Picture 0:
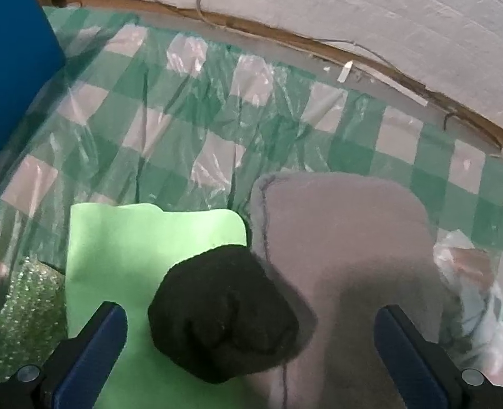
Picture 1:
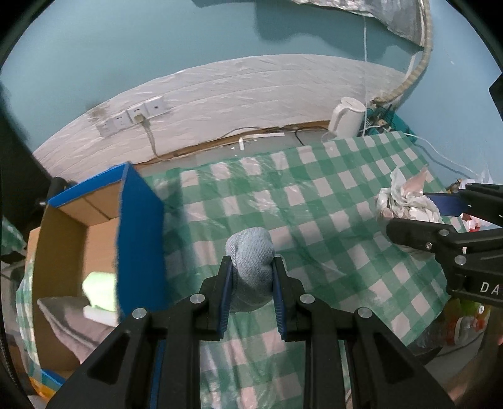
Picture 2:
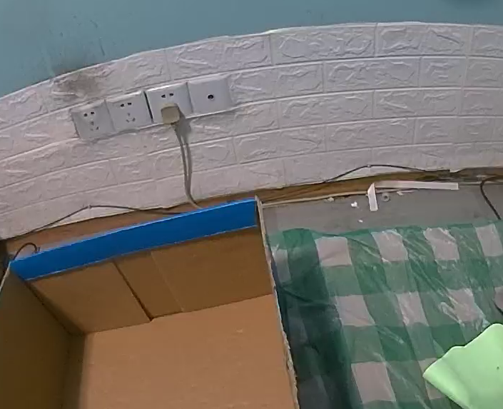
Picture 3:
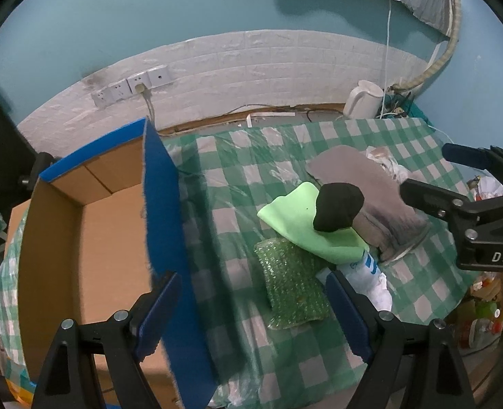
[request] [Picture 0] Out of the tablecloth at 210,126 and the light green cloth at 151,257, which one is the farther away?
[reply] The tablecloth
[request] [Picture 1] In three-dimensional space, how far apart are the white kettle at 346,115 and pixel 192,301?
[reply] 86.8 cm
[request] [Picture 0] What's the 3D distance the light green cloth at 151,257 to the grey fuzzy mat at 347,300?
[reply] 10.7 cm
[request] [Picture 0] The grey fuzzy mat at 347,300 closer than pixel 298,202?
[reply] Yes
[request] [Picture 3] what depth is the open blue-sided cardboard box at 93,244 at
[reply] 25.9 cm
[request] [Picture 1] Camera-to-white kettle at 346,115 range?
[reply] 67.7 cm
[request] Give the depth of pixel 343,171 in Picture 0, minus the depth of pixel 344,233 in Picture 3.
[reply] -5.8 cm
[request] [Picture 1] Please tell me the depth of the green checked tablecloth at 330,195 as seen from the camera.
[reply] 31.4 cm
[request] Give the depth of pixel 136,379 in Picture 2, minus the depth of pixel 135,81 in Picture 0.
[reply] 14.1 cm
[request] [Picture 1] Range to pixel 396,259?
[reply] 24.9 cm
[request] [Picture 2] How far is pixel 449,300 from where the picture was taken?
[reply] 35.7 cm
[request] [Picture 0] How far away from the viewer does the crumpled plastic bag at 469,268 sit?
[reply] 14.7 cm
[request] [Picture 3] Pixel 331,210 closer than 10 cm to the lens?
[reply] No
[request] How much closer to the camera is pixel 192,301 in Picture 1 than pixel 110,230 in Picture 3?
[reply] 19.7 cm
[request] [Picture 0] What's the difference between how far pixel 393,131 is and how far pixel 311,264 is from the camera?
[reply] 4.6 cm
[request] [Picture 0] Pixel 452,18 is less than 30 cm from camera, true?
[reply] No
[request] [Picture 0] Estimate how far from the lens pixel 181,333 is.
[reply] 11.9 cm
